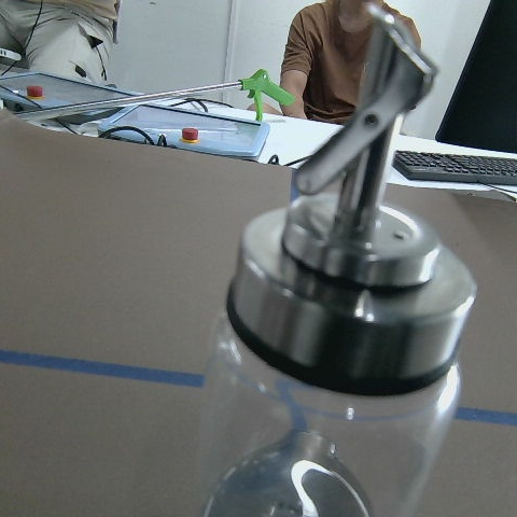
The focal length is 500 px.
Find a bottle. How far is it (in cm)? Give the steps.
Location: (333, 376)
Edges: (239, 254), (474, 291)
Size in pixels = sqrt((474 - 239)^2 + (291 - 254)^2) = 238 px
Real size: about 4.8 cm
Depth = focal length * real size / size in pixels = 500 * 4.8 / 238 = 10.1 cm
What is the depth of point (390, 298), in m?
0.093
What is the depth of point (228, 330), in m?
0.108
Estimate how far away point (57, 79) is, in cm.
114.9
